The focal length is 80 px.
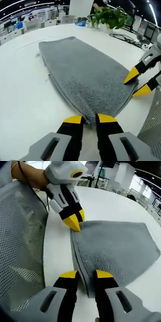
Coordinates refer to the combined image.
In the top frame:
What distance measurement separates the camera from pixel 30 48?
31.0cm

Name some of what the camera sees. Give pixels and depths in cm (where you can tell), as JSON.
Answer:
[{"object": "towel", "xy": [84, 76], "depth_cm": 17.4}, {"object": "plant", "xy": [109, 17], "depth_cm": 48.0}, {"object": "white table", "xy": [10, 96]}]

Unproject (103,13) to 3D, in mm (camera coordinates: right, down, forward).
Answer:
(167, -594, 483)

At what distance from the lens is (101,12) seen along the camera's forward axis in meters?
0.49

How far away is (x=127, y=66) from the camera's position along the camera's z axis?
242mm

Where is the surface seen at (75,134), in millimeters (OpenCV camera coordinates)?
(-7, 52, 64)

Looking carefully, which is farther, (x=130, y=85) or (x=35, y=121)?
(x=130, y=85)

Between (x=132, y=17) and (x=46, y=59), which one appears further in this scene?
(x=132, y=17)

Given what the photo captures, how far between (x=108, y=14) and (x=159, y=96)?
2.317ft

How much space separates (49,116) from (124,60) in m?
0.31

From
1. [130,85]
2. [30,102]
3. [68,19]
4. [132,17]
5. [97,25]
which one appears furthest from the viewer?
[68,19]

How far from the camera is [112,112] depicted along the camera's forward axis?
0.12 m

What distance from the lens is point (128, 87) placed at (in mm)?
161

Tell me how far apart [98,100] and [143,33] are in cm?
652.7

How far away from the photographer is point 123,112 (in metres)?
0.13

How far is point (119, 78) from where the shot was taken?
6.94 inches

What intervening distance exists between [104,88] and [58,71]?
0.11 meters

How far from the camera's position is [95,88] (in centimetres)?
15.4
